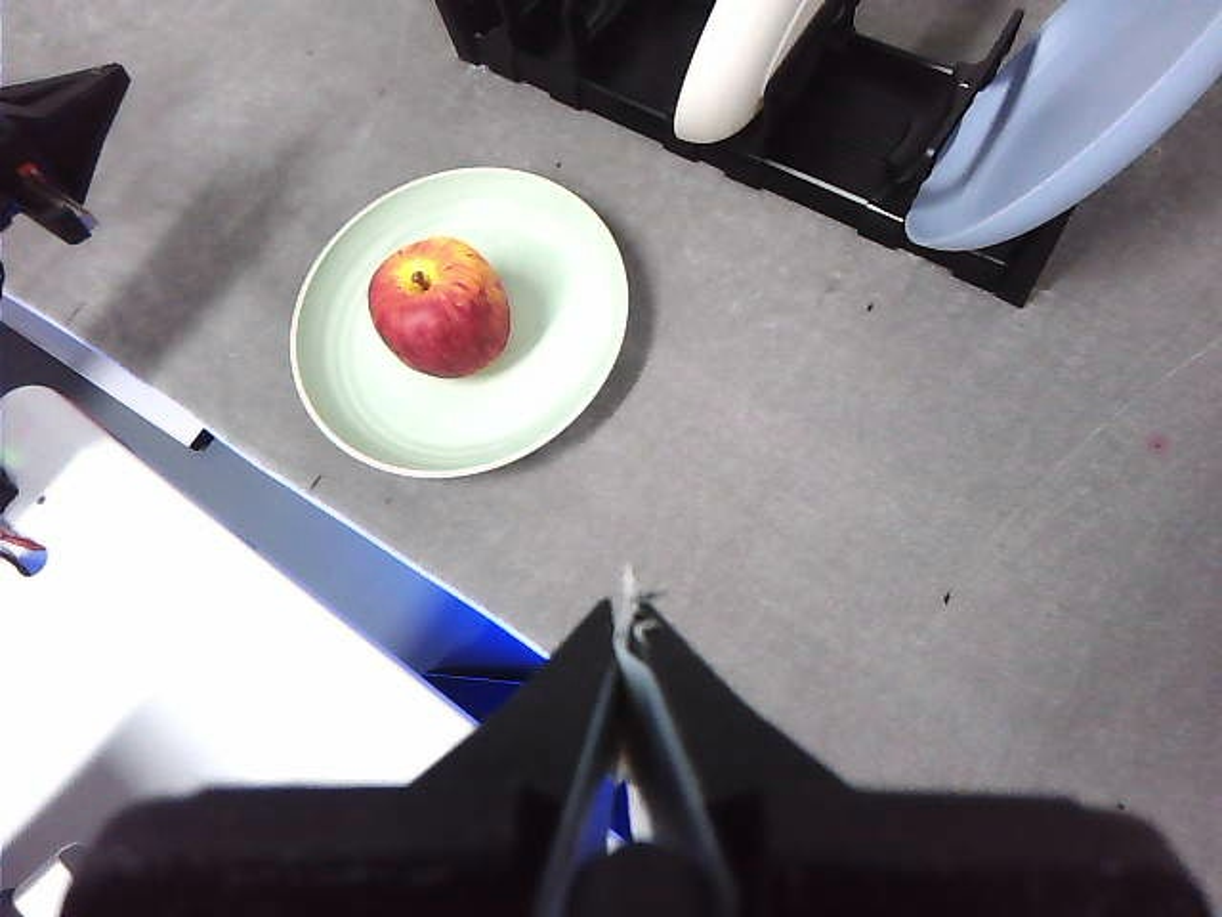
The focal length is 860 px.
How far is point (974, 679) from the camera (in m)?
0.407
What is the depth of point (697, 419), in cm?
47.5
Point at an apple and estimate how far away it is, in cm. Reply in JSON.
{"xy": [438, 306], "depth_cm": 44.3}
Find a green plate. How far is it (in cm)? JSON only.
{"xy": [558, 287], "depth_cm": 51.0}
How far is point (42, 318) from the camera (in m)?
0.560
